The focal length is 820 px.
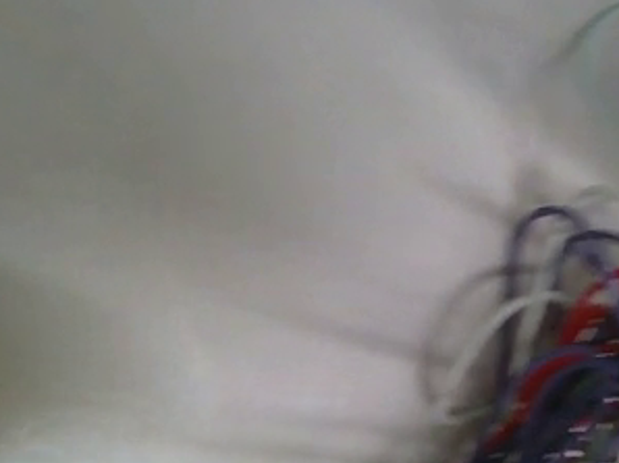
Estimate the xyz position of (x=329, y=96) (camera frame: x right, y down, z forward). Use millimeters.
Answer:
(3, -20, 124)

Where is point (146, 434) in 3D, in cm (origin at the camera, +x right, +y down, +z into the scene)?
(-2.3, 2.9, 11.9)

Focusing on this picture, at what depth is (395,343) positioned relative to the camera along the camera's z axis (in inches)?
5.74

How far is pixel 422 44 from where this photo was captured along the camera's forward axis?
0.436ft

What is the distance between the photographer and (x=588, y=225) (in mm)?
174

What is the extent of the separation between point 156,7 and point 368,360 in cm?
6.8

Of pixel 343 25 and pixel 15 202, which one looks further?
pixel 343 25

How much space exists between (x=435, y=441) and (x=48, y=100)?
0.098 meters

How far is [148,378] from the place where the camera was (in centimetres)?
11.7

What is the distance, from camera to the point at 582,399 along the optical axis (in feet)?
0.507

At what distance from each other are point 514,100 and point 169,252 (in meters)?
0.071

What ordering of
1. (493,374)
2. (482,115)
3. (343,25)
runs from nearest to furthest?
(343,25), (482,115), (493,374)

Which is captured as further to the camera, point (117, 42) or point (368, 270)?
point (368, 270)

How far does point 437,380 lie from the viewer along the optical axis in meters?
0.156

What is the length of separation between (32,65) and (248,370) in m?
0.053

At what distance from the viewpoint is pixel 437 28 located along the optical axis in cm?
13.4

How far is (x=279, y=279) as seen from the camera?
127 millimetres

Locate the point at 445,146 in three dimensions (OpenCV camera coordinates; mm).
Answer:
(24, -15, 141)

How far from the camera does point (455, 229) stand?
0.148 meters

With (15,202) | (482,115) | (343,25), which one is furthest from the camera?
(482,115)

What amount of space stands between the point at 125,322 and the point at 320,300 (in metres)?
0.033
